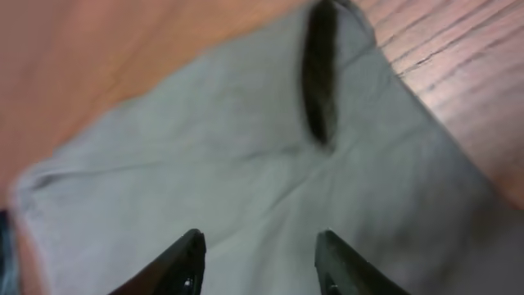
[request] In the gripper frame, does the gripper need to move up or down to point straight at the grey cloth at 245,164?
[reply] The gripper should go down.
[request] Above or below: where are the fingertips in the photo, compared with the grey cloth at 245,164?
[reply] The fingertips appear below the grey cloth at 245,164 in the photo.
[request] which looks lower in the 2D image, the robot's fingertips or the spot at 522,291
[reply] In the 2D image, the spot at 522,291 appears lower than the robot's fingertips.
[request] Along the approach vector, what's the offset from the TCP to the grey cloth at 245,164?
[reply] About 10.3cm along the axis.
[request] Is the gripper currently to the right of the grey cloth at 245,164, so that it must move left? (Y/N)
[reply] Y
